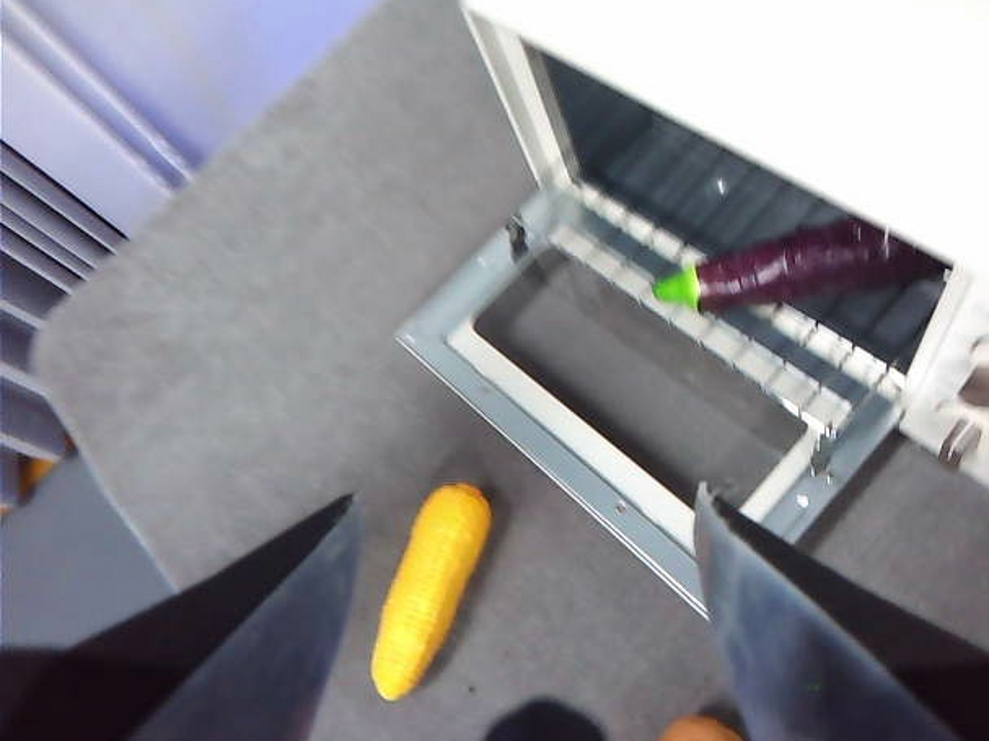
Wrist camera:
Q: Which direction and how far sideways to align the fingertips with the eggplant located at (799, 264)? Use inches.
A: Right 5.5 in.
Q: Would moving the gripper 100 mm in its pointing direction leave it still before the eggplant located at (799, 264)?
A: Yes.
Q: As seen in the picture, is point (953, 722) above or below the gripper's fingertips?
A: Below.
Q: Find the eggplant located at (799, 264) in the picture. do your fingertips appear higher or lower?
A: Lower.
